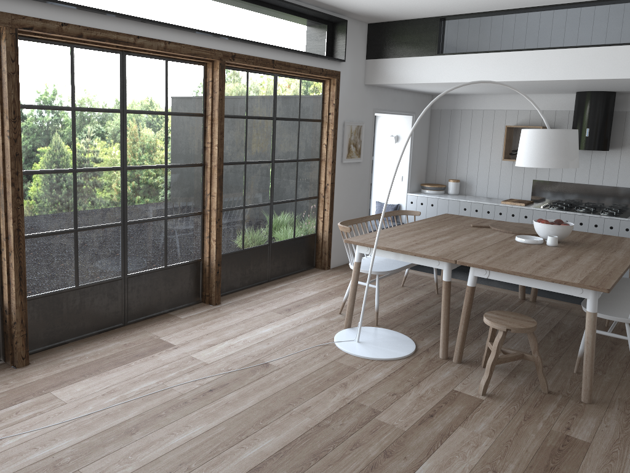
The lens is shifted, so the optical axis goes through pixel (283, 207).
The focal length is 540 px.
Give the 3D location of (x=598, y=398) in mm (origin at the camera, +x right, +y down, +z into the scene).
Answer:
(1997, 1211, 3443)

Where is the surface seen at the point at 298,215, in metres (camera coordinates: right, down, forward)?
(0.16, 0.09, 5.99)

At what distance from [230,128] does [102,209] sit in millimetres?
1476

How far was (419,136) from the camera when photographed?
25.5 ft

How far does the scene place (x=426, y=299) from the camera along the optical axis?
5.35 m

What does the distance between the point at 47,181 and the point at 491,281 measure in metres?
5.15

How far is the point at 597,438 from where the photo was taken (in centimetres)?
299

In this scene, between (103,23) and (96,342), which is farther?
(96,342)

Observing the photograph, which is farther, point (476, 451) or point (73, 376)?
point (73, 376)

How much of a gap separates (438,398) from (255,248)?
2.58m

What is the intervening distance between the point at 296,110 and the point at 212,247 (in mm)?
1805

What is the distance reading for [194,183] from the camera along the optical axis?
477cm

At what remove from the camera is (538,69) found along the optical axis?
523cm

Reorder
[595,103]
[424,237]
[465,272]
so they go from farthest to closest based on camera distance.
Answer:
[465,272] > [595,103] > [424,237]

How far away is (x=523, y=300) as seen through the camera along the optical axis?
17.7 ft

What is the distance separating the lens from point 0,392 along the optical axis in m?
3.26

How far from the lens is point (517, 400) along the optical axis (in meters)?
3.38

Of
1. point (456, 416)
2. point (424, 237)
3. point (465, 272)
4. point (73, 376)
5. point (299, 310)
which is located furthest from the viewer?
point (465, 272)

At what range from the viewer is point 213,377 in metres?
3.54

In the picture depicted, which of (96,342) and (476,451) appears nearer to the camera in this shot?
(476,451)

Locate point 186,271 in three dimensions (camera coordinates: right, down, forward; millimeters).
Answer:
(-863, 572, 4820)

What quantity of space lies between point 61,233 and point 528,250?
138 inches

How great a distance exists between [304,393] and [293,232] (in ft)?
8.95
